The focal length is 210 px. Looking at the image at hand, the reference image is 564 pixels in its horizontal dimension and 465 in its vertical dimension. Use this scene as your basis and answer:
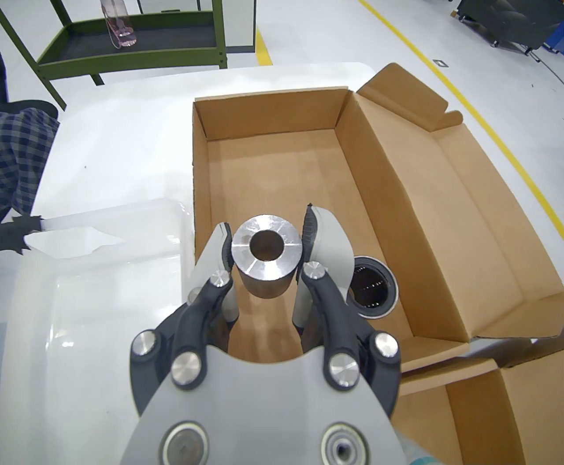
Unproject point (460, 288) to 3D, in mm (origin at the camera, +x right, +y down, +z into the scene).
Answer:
(168, 58, 178)

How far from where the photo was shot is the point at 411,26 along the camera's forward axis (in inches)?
79.72

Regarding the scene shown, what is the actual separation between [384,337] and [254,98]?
293 millimetres

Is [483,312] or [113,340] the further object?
[113,340]

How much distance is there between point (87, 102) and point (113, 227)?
13.75 inches

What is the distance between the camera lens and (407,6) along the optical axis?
2.30 m

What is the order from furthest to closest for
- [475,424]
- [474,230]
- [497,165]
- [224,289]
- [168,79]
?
[497,165], [168,79], [474,230], [475,424], [224,289]

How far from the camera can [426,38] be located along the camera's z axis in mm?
1918

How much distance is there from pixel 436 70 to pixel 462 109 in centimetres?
51.4

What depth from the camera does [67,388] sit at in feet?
0.62

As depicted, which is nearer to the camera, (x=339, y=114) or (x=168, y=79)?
(x=339, y=114)

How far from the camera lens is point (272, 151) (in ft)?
1.03

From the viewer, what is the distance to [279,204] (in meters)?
0.28

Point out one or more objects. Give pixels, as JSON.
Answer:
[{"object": "silver metal sleeve", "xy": [266, 254]}, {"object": "black ring-shaped bearing", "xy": [371, 287]}]

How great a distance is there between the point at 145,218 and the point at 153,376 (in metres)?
0.14

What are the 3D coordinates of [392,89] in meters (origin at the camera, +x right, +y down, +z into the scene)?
(0.169, -0.192, 0.288)

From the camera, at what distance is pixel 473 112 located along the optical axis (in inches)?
55.90

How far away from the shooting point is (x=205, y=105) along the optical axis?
269mm
